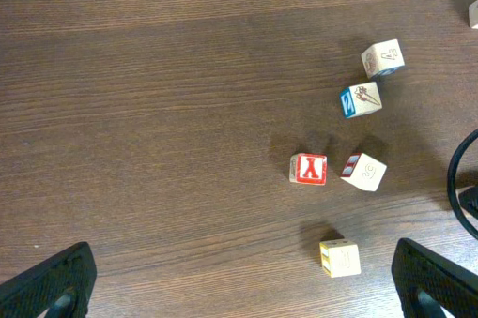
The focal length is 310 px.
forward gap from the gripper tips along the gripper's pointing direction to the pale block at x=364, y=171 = 8 inches
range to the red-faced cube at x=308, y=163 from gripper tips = 9 inches
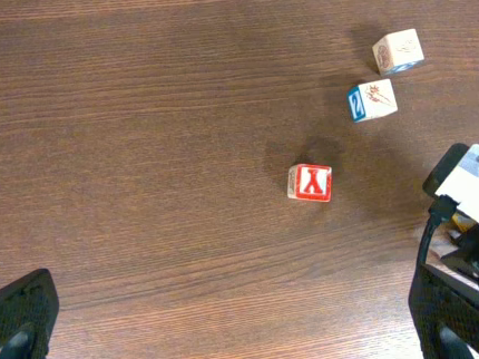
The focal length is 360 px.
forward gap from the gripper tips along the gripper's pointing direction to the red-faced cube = 8 inches
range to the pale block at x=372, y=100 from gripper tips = 11 inches
